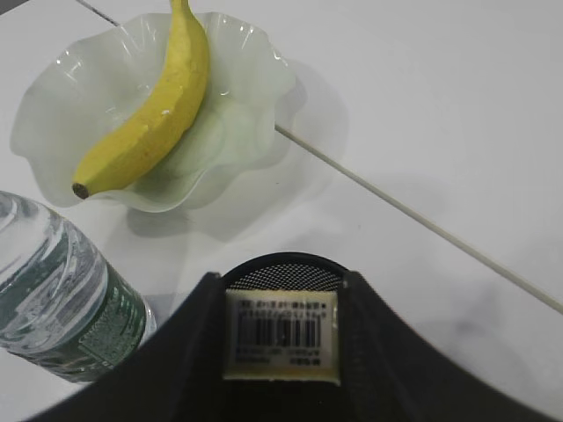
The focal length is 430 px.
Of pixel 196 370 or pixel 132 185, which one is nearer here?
pixel 196 370

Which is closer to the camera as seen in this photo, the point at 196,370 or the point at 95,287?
the point at 196,370

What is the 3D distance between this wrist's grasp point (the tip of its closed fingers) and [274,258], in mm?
70

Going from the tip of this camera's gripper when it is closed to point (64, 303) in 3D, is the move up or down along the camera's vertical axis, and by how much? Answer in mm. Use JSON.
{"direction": "down", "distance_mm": 23}

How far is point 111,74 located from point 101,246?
0.562ft

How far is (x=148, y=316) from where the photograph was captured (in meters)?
0.26

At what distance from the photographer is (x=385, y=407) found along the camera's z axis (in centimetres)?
7.3

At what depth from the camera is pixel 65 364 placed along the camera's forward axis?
0.21 metres

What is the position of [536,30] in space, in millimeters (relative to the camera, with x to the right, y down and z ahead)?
(244, -158, 420)

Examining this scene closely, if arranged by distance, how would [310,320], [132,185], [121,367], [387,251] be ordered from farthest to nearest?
1. [132,185]
2. [387,251]
3. [310,320]
4. [121,367]

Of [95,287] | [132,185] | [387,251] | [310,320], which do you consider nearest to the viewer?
[310,320]

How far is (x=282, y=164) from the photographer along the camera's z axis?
0.36 meters

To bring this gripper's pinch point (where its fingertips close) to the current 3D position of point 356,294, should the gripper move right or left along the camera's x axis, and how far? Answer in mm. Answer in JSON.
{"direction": "right", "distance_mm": 18}

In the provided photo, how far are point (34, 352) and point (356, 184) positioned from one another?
234mm

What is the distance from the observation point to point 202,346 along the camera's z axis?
0.09m

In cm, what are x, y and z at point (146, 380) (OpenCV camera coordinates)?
(-2.2, 3.0, 7.0)

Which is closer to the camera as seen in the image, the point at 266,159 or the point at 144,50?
the point at 266,159

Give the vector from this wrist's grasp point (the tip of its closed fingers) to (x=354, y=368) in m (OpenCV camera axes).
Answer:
(0.017, 0.014, -0.023)

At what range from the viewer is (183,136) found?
38.4cm

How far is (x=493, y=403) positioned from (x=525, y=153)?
1.054 ft

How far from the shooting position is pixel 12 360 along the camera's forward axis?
28.1 cm

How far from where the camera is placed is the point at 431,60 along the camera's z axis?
0.41m

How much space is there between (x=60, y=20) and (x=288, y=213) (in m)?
0.41

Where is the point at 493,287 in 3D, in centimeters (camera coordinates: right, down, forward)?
(13.4, 6.0, 27.7)

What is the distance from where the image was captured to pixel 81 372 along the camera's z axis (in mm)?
228

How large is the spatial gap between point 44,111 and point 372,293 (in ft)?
1.13

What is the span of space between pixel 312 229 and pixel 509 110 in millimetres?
199
